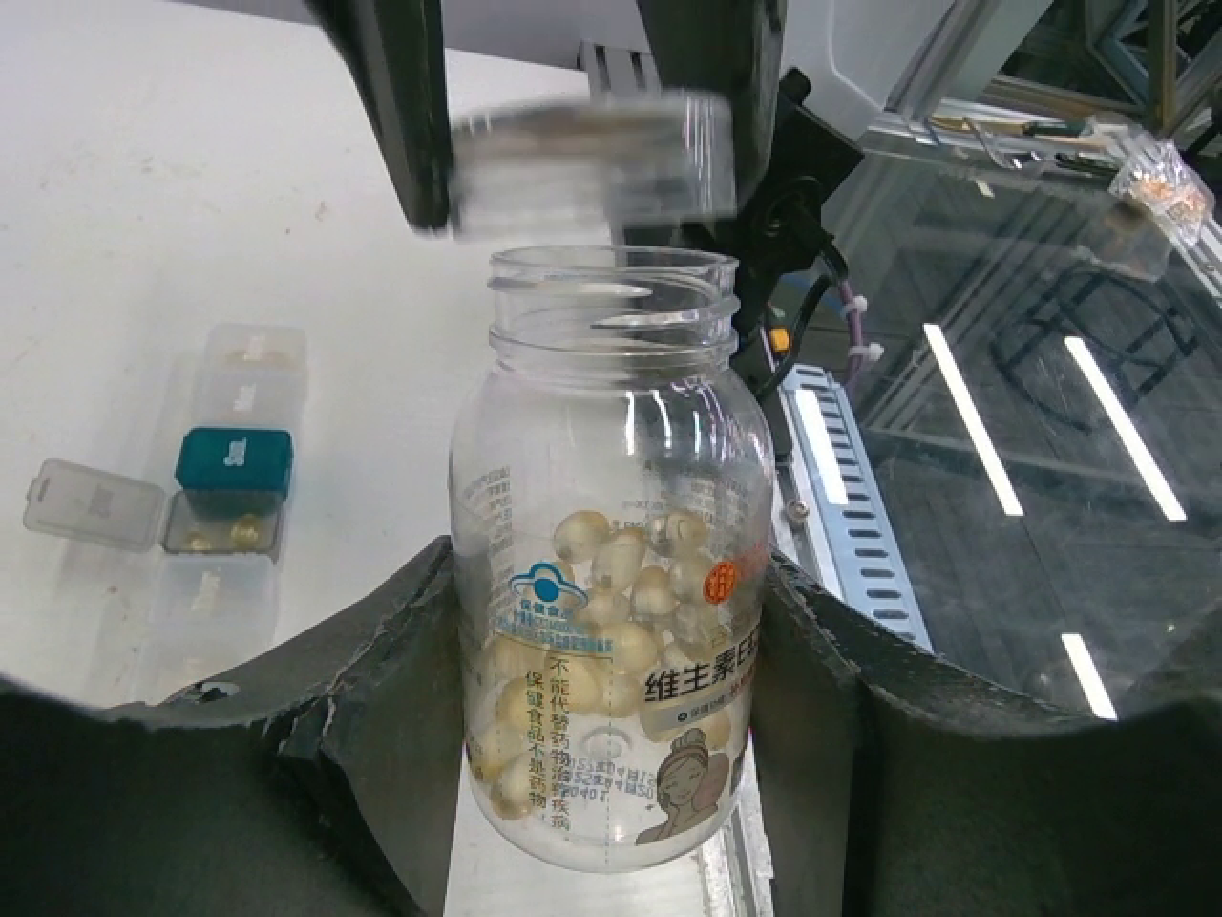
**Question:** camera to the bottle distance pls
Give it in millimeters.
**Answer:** 96 millimetres

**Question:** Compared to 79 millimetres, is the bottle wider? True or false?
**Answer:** false

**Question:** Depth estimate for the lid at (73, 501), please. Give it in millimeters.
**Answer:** 253 millimetres

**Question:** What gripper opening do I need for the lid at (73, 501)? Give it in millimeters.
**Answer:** 24 millimetres

